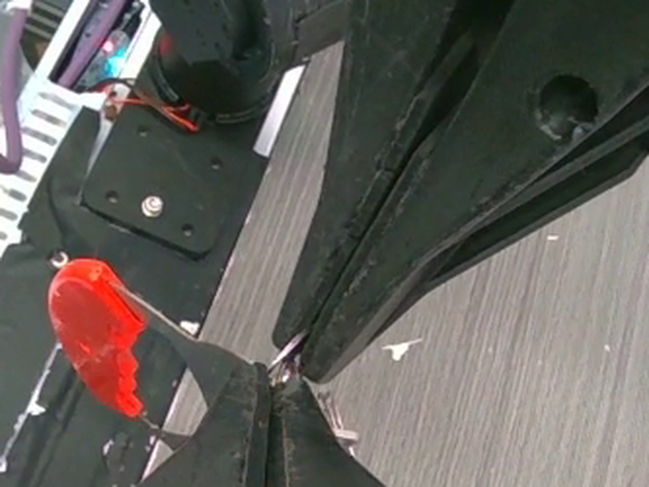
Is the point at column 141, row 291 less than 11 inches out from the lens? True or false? False
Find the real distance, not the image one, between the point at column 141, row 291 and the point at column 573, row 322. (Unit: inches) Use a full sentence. Taking depth into account, the point at column 141, row 291 and the point at column 573, row 322 are 9.5 inches apart.
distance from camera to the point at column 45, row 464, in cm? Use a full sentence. The estimated depth of the point at column 45, row 464 from the camera is 36.9 centimetres.
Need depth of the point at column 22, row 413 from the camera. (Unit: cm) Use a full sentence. From where the picture was taken, the point at column 22, row 413 is about 37.2 centimetres away.
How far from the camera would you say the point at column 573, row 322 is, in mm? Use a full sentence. The distance from the camera to the point at column 573, row 322 is 480 millimetres.
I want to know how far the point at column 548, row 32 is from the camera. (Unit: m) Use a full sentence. From the viewpoint of this photo, the point at column 548, row 32 is 0.105 metres away.
